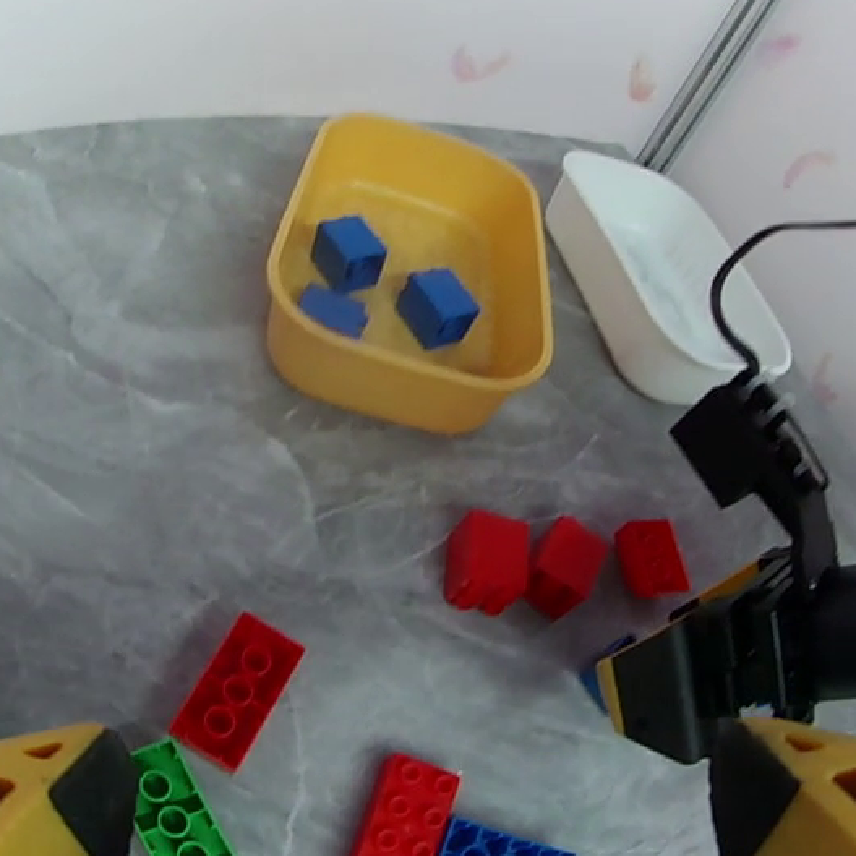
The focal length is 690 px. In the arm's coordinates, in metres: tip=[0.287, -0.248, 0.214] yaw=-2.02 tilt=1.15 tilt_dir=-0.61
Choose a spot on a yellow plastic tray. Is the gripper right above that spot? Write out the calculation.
Yellow plastic tray: pixel (406, 385)
Where the gripper would land: (259, 827)
Gap right in the picture ≈ 0.045 m
Gap up in the picture ≈ 0.215 m
Picture right, in the arm's axes = (cos(yaw), sin(yaw)) = (cos(-2.02), sin(-2.02)) = (-0.434, -0.901)
Picture up, in the arm's axes = (-sin(yaw), cos(yaw)) = (0.901, -0.434)
Move = gap right * picture right + gap up * picture up = 0.045 * (-0.434, -0.901) + 0.215 * (0.901, -0.434) = (0.174, -0.134) m
Goal = tip + move = (0.287, -0.248) + (0.174, -0.134) = (0.461, -0.382) m
Length of the move = sqrt(0.174^2 + (-0.134)^2) = 0.220 m
Lined up (within 0.02 m)? 0.220 >= 0.02, so no
